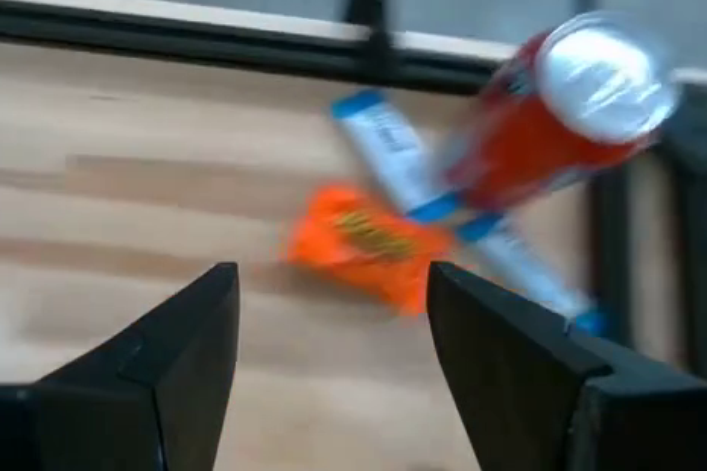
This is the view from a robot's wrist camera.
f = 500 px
Input: Would turning the camera right swing it away from or toward the red-and-silver can at column 551, row 113?
Output: Toward
Input: If motion from the red-and-silver can at column 551, row 113's position to the orange candy packet at column 368, row 246's position continued one more equal step, would it end up to the left or right of the orange candy packet at column 368, row 246?
Output: Left
